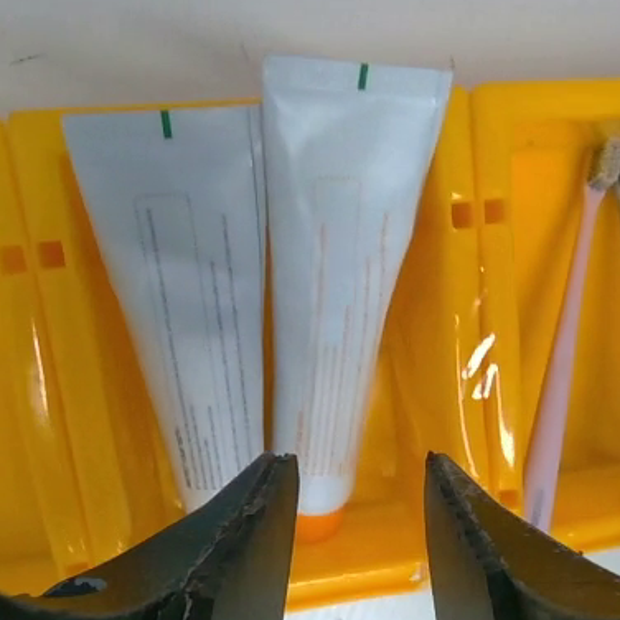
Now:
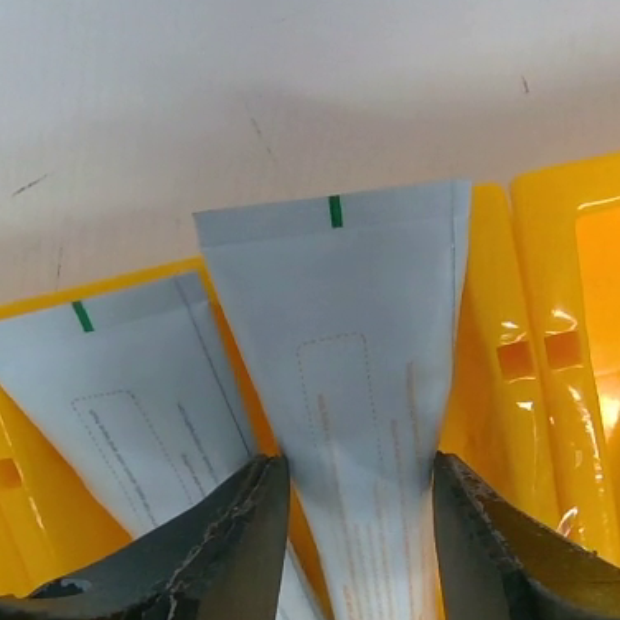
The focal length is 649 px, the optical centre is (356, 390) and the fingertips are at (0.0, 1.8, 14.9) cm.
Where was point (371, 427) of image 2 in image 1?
[352, 258]
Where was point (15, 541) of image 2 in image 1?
[48, 317]
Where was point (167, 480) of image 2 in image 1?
[190, 282]
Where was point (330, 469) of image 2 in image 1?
[317, 288]
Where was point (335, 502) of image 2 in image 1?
[315, 319]
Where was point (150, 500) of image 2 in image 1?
[172, 295]
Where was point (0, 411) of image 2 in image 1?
[59, 198]
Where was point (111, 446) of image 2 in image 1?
[153, 243]
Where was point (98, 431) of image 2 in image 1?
[147, 228]
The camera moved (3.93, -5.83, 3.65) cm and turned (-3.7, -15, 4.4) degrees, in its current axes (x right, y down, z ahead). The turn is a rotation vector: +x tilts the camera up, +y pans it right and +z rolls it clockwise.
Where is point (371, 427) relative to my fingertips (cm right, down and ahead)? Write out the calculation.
In image 1: (352, 258)
Lens distortion: small
Corrected for the turn = (352, 258) rotated by (3.7, 15, -4.4) degrees = (514, 203)
Disparity in y = 203 - 427 = -224 px
Pixels from centre = 203 - 390 = -187 px
Depth = (focal length × move down - pixels from centre × move ahead) / disparity = (649 × (-5.83) - (-187) × 3.65) / (-224) = (-3783.67 - (-682.55)) / (-224) = -3101.12 / (-224) = 13.8 cm
Right of the camera = (x - centre x) × depth / focal length = (371 - 356) × 13.8 / 649 = 0.3 cm
Down from the camera = (y - centre y) × depth / focal length = (427 - 390) × 13.8 / 649 = 0.8 cm
From the fingertips = (right, down, depth) - fingertips = (0.3, 0.8, 13.8) - (0.0, 1.8, 14.9) = (0.3, -1.0, -1.1) cm
Would the fingertips close on that exact spot? maybe
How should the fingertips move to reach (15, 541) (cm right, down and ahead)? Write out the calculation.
In image 1: (48, 317)
Lens distortion: small
Corrected for the turn = (48, 317) rotated by (3.7, 15, -4.4) degrees = (230, 298)
Disparity in y = 298 - 541 = -243 px
Pixels from centre = 298 - 390 = -92 px
Depth = (focal length × move down - pixels from centre × move ahead) / disparity = (649 × (-5.83) - (-92) × 3.65) / (-243) = (-3783.67 - (-335.8)) / (-243) = -3447.87 / (-243) = 14.2 cm
Right of the camera = (x - centre x) × depth / focal length = (15 - 356) × 14.2 / 649 = -7.5 cm
Down from the camera = (y - centre y) × depth / focal length = (541 - 390) × 14.2 / 649 = 3.3 cm
From the fingertips = (right, down, depth) - fingertips = (-7.5, 3.3, 14.2) - (0.0, 1.8, 14.9) = (-7.5, 1.5, -0.7) cm
Would the fingertips close on that exact spot? no
